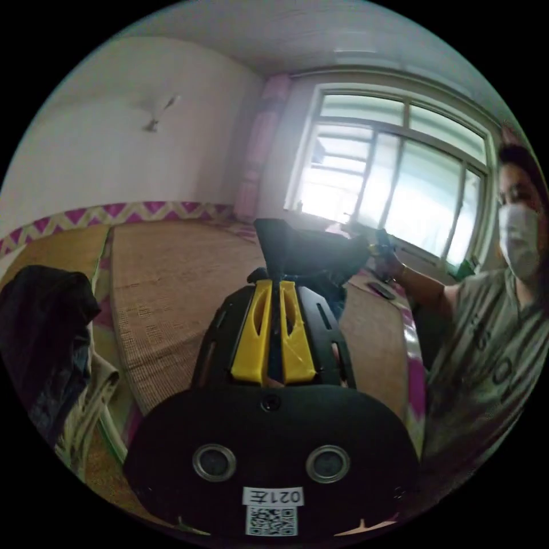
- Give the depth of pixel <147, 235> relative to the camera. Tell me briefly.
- Estimated at 1.01 m.
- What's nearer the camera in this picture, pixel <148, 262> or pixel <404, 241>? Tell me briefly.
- Looks like pixel <148, 262>.
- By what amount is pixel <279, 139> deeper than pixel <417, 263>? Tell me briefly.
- About 0.36 m further away.
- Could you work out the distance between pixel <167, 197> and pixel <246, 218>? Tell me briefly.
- Just about 1.10 m.
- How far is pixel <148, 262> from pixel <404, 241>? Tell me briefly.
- Best guess: 2.17 m.
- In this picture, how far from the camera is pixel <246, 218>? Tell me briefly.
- Roughly 2.18 m.
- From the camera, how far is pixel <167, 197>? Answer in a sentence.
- It's 1.50 m away.
